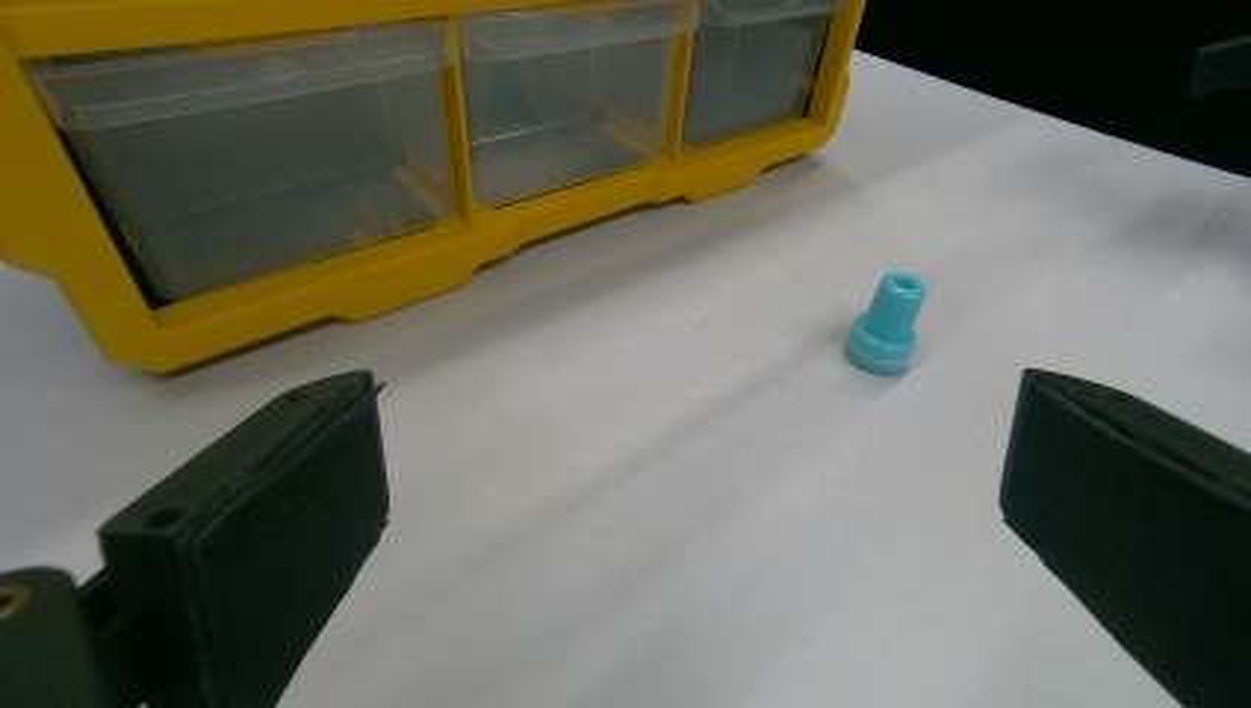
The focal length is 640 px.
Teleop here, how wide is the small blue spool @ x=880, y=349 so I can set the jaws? It measures about 0.020 m.
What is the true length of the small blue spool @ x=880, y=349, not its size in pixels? It's about 0.042 m long.
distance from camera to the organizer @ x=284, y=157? Around 0.219 m.
